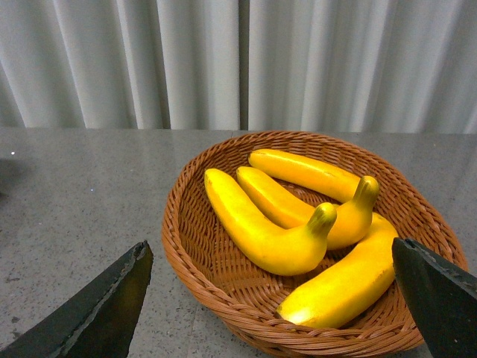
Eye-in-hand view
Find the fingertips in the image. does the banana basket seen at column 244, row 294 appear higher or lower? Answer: lower
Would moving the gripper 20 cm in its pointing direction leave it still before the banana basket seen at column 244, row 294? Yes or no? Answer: no
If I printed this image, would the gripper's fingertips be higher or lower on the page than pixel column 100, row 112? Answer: lower
